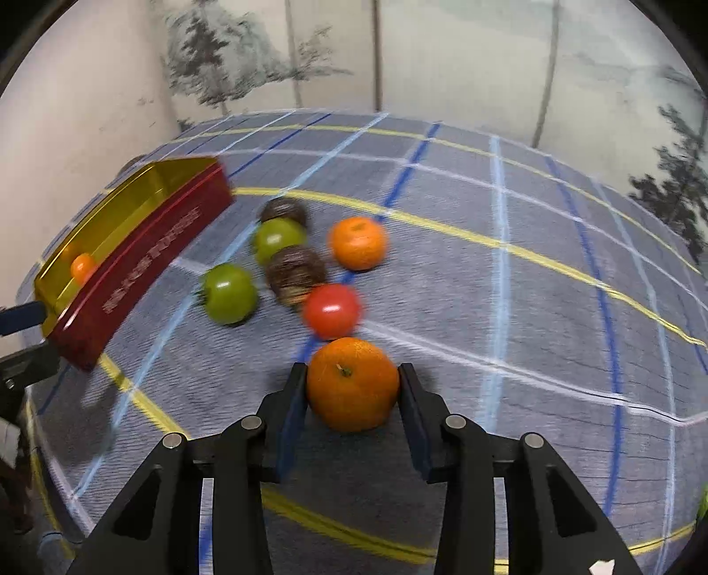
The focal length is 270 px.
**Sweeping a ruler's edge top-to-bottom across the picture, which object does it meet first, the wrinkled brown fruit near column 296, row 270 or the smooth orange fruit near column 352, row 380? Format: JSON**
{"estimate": "the wrinkled brown fruit"}

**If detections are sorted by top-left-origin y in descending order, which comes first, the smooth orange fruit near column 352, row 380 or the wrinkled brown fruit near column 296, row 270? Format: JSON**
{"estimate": "the smooth orange fruit"}

